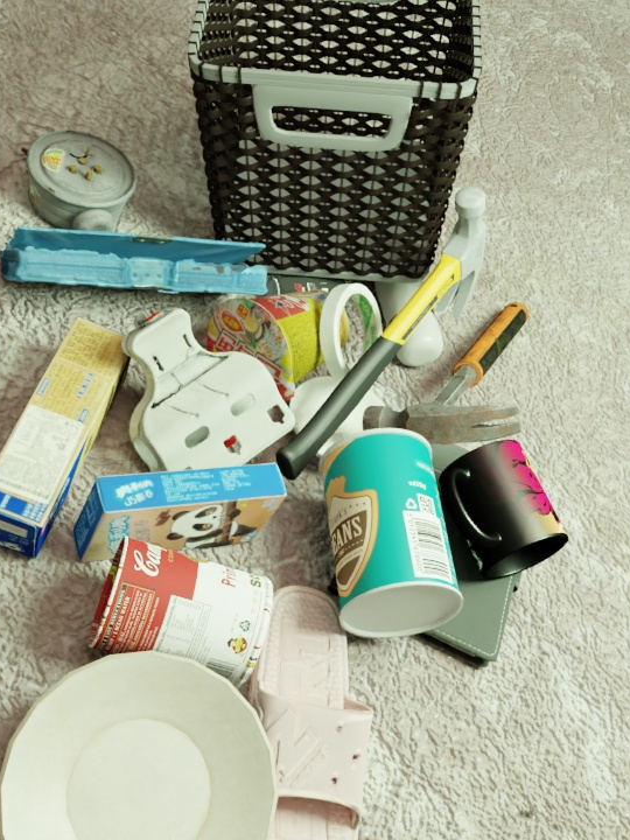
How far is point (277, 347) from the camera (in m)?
0.96
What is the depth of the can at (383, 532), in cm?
89.0
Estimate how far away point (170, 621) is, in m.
0.77
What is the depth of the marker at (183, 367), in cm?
97.6
